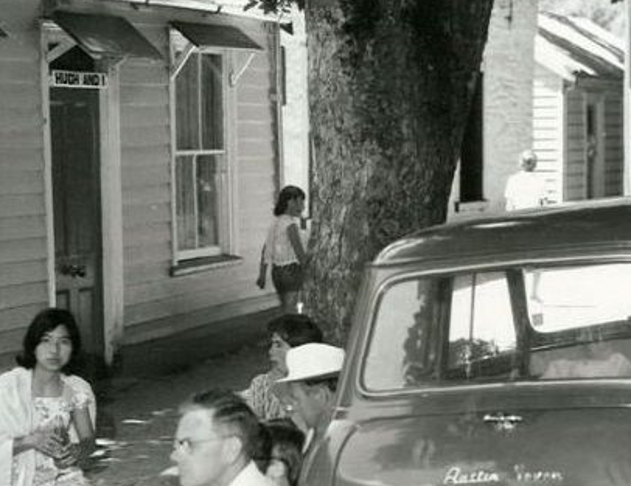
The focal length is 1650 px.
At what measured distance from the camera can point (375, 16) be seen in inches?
377

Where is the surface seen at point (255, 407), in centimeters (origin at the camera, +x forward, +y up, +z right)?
(889, -89, -32)

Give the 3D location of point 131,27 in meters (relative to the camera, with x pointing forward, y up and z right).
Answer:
(14.10, 1.85, -1.58)

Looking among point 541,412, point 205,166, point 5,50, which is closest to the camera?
point 541,412

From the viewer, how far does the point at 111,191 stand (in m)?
14.4

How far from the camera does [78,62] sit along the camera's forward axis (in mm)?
14015

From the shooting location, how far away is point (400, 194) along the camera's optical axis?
31.6ft

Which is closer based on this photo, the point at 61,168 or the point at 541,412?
the point at 541,412

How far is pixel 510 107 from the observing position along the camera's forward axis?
25.8 m

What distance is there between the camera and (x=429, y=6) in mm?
9819

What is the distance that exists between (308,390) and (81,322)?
6.87 m

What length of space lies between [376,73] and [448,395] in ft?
12.6

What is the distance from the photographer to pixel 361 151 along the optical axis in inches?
379

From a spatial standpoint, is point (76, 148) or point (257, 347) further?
point (257, 347)

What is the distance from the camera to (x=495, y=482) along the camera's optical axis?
559cm

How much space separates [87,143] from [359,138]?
513 centimetres

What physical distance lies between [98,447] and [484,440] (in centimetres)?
628

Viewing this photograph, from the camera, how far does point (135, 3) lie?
46.5 ft

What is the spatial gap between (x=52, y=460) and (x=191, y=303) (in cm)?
697

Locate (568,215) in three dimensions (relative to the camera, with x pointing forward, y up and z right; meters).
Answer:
(6.48, 0.11, 0.99)

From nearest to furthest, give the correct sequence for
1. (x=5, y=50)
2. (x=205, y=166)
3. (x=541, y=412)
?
(x=541, y=412) → (x=5, y=50) → (x=205, y=166)

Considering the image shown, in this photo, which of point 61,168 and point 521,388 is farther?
point 61,168

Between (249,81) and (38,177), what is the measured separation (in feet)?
14.4
